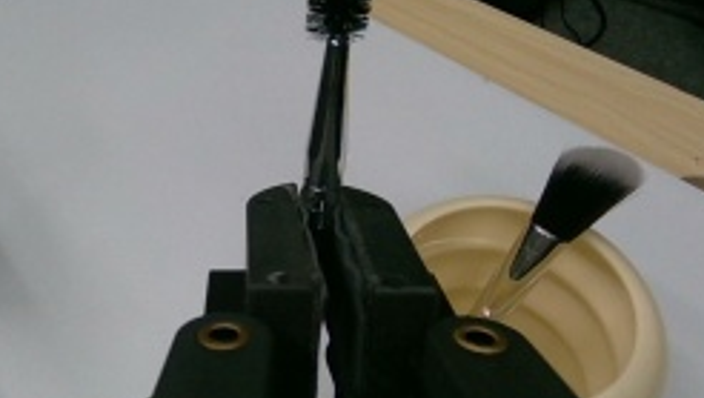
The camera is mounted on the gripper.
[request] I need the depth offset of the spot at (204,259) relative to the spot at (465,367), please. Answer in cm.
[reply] 27.2
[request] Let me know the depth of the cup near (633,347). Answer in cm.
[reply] 20.8
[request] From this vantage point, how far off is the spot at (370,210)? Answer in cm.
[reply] 10.0
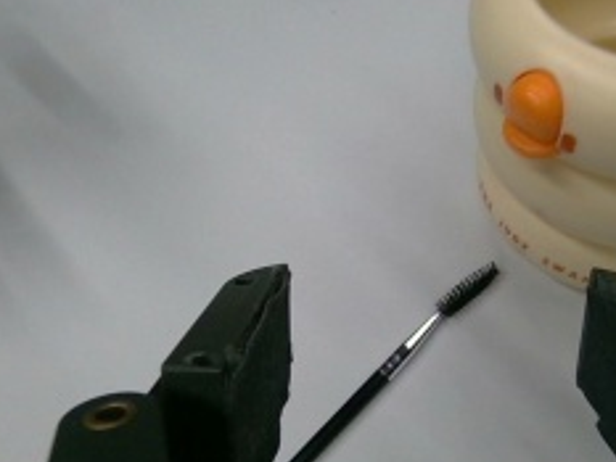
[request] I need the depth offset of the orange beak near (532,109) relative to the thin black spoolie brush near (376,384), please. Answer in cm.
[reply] -6.9
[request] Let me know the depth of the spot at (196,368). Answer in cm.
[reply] 7.1
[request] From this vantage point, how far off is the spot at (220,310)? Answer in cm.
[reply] 8.7
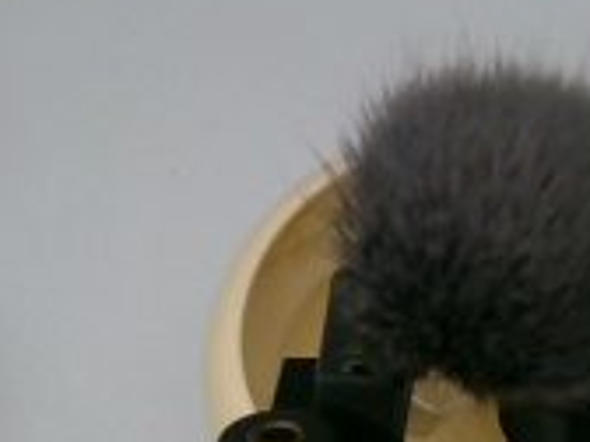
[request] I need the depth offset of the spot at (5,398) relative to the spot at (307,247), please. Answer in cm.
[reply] 11.4
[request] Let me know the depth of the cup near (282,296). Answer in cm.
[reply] 16.6
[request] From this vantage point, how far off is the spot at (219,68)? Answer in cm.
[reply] 34.2
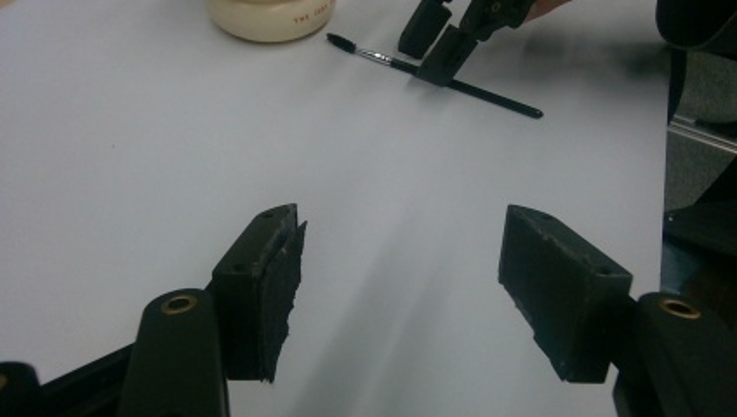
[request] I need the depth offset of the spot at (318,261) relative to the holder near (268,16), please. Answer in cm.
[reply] -7.0
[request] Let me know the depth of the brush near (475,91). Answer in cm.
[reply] 26.6
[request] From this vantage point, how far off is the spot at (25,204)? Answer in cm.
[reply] 20.4
